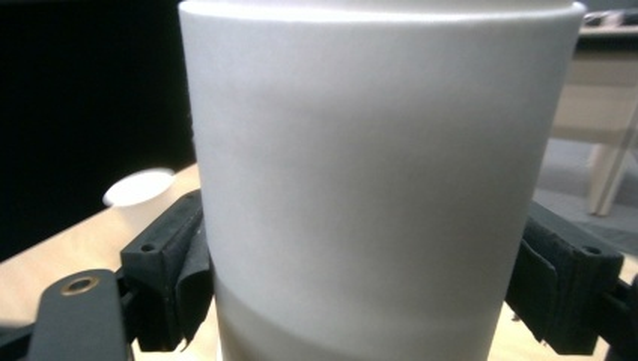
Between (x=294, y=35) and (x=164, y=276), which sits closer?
(x=294, y=35)

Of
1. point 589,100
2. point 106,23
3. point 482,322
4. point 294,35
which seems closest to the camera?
point 294,35

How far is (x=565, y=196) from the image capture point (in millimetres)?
1521

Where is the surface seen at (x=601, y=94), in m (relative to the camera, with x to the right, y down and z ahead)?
(1.061, -0.324, 1.219)

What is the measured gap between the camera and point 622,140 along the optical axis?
49.07 inches

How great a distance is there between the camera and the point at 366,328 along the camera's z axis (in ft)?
0.181

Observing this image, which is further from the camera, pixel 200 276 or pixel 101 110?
pixel 101 110

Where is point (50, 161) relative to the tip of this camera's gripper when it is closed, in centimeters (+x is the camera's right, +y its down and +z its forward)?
(-58.0, -4.6, 57.9)

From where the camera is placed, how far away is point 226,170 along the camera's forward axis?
0.053 m

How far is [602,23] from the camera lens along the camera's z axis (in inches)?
46.72

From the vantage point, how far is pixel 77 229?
57.8 centimetres

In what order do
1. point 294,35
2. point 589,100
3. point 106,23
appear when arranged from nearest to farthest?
point 294,35 < point 106,23 < point 589,100

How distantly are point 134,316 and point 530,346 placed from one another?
36.6 cm

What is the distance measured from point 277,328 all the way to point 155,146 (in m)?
0.951

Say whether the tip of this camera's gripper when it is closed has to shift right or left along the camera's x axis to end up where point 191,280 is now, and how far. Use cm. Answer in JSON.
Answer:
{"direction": "left", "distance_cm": 3.5}

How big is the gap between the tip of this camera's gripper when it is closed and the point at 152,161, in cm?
90.8

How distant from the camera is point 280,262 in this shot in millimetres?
53

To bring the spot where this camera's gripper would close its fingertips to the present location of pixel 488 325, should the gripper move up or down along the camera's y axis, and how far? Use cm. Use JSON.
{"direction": "down", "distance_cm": 2.3}

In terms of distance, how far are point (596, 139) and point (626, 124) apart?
99 mm

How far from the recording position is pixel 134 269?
0.064 metres

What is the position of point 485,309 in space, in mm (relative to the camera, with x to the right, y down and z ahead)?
(31, 24, 61)

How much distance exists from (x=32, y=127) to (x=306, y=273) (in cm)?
84.9

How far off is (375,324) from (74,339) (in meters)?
0.047

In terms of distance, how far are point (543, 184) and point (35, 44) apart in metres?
1.968

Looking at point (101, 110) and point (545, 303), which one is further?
point (101, 110)

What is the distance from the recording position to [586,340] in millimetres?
69

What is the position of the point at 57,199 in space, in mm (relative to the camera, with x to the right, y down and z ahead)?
(-570, 42, 709)
